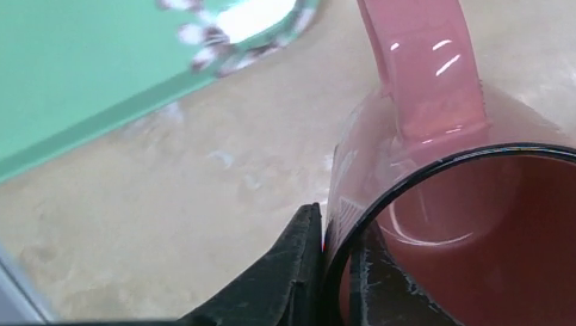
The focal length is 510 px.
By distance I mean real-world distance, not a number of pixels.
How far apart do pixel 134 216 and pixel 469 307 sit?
23.7cm

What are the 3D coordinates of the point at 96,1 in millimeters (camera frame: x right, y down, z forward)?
(-102, -87, 289)

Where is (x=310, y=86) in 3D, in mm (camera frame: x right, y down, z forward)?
(13, -43, 287)

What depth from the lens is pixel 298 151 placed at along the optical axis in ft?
0.996

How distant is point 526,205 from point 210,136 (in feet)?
0.629

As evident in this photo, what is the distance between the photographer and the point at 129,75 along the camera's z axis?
0.302m

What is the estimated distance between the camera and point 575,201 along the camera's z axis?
5.77 inches

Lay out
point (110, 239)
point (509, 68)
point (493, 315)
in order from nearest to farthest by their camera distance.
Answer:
point (493, 315), point (509, 68), point (110, 239)

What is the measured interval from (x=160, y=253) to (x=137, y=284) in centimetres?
3.1

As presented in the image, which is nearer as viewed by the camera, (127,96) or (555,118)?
(555,118)

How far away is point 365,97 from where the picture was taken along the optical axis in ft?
0.886

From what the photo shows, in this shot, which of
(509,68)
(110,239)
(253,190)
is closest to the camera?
(509,68)

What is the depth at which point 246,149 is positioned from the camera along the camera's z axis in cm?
31.0

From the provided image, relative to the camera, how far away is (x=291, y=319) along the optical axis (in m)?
0.078

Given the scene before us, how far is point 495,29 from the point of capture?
0.838 feet

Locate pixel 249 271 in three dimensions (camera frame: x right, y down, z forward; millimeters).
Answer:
(-7, 20, 99)

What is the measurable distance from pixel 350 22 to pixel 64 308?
0.905ft

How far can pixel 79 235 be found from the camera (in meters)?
0.355

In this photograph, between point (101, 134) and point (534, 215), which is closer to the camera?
point (534, 215)

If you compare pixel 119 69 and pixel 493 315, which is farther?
pixel 119 69

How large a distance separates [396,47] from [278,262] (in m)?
0.050

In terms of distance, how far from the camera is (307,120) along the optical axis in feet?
0.969

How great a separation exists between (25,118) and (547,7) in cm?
30.3
